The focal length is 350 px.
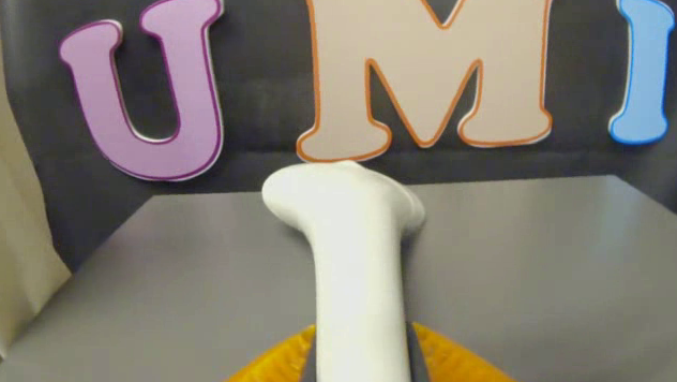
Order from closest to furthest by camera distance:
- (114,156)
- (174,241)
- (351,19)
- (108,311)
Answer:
(108,311)
(174,241)
(351,19)
(114,156)

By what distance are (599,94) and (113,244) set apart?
0.631 meters

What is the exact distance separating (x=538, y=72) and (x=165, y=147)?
541 millimetres

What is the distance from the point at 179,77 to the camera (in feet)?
1.365

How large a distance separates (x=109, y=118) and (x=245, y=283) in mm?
448

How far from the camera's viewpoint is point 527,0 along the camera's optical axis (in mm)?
338

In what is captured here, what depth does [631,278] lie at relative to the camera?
0.169 metres

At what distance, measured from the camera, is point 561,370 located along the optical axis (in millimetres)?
116

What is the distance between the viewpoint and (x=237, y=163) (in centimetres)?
48.1

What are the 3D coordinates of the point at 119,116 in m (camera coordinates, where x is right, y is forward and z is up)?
(-0.345, 0.461, 0.133)

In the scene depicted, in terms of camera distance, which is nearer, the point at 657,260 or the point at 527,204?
the point at 657,260

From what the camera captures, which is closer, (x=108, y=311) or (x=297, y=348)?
(x=297, y=348)

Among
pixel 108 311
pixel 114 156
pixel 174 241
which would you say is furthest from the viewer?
pixel 114 156

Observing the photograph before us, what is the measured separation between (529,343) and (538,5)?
1.468 ft

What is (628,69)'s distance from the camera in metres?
0.365

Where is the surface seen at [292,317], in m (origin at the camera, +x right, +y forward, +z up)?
(-0.026, 0.175, -0.076)

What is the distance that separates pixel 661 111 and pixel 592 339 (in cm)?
54.7

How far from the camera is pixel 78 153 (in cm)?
50.4

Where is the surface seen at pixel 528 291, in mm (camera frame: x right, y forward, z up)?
(111, 178, -68)

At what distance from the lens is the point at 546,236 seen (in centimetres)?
23.7

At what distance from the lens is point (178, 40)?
0.384 metres

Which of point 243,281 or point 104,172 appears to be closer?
point 243,281

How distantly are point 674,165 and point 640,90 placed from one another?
206 millimetres
